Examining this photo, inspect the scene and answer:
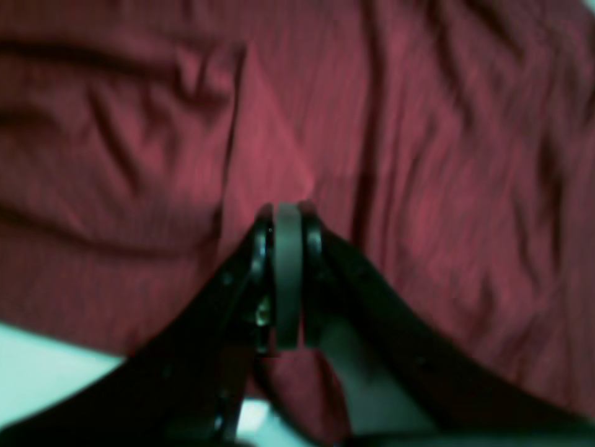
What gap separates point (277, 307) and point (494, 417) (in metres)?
0.056

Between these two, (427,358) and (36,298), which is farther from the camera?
(36,298)

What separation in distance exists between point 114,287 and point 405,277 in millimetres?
134

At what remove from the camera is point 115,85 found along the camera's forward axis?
0.173m

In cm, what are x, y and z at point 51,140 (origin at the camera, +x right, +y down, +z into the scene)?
(-12.1, -4.1, 16.6)

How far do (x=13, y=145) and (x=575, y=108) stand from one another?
28.5 cm

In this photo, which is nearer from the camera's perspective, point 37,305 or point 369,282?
point 369,282

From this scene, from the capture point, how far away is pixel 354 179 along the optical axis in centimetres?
16.8

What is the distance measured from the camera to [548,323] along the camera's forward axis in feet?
0.522

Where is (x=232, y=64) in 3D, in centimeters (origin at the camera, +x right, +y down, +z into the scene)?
(-3.4, -8.4, 17.9)

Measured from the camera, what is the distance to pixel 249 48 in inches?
7.12

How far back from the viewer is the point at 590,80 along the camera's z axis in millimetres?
180

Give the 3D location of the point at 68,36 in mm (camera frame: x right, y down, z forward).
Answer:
(-121, -99, 178)

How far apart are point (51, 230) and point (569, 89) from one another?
0.884ft

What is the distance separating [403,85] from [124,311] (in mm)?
175

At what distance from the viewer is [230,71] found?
178 millimetres

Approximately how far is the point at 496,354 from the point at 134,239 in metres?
0.176

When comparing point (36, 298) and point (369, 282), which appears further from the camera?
point (36, 298)

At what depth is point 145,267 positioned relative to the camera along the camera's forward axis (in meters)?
0.155

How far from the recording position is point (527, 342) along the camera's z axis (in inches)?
6.21

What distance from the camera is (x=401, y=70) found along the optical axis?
0.588ft
